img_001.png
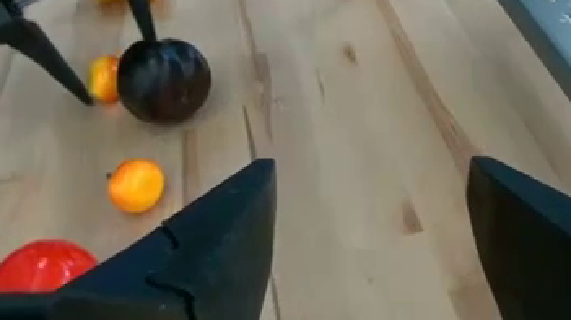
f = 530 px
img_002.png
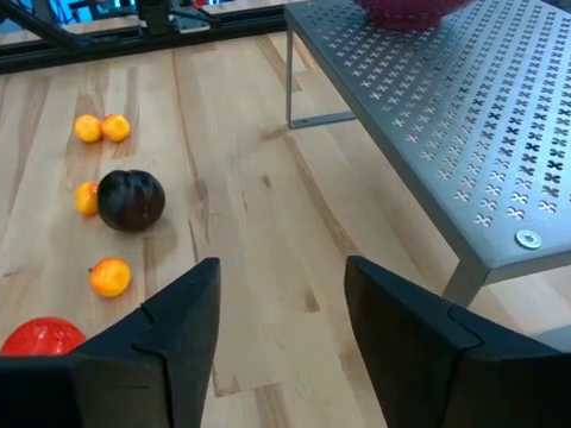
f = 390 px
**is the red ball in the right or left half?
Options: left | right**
left

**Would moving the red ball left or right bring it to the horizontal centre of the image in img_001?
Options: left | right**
right

